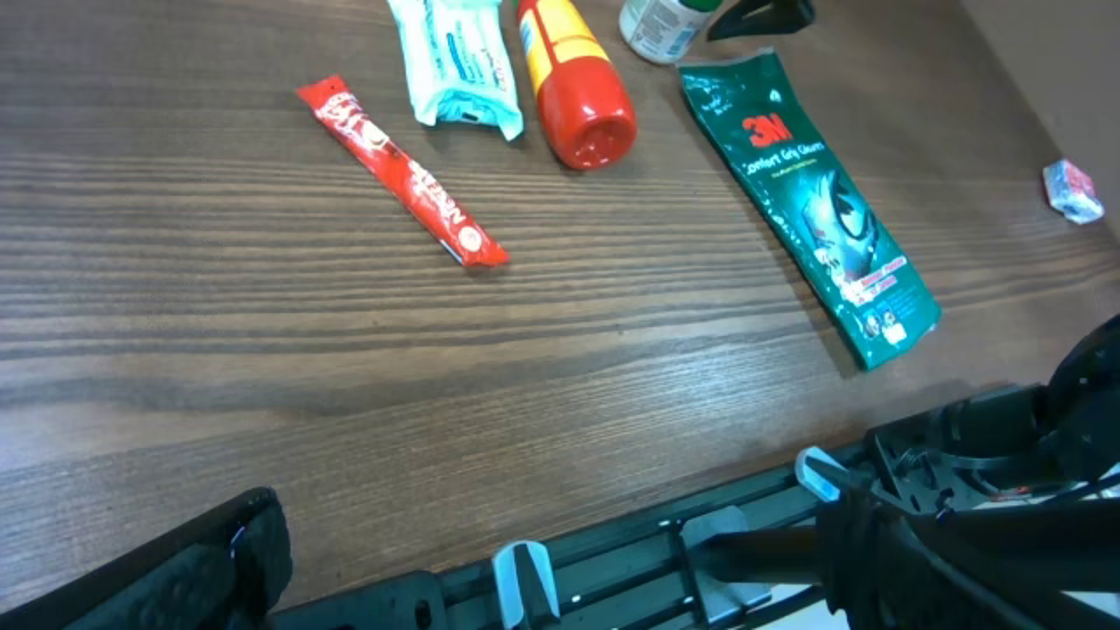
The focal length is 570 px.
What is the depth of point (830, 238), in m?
0.46
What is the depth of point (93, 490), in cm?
23.2
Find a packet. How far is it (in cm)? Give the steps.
Location: (861, 273)
Opposite edges: (720, 63), (905, 348)
Size in the image = sqrt((905 - 720)^2 + (348 - 63)^2) = 340 px
Physical size: about 28.6 cm
Depth = focal length * physical size / size in the image = 570 * 28.6 / 340 = 47.9 cm
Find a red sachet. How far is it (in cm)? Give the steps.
Location: (410, 182)
Opposite edges: (316, 84), (487, 265)
Size in the image = sqrt((487 - 316)^2 + (265 - 84)^2) = 249 px
Physical size: about 14.7 cm
Depth = focal length * physical size / size in the image = 570 * 14.7 / 249 = 33.7 cm
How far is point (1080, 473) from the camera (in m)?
0.33
